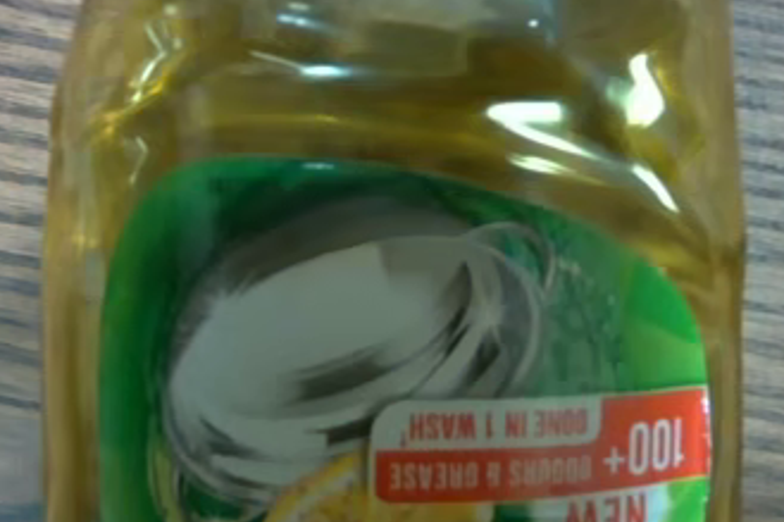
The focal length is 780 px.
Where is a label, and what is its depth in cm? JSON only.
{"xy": [406, 389], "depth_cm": 6.5}
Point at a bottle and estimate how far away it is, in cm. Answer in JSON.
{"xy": [394, 232], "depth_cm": 6.7}
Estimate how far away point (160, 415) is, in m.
0.067
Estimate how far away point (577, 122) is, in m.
0.089
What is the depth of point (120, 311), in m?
0.069
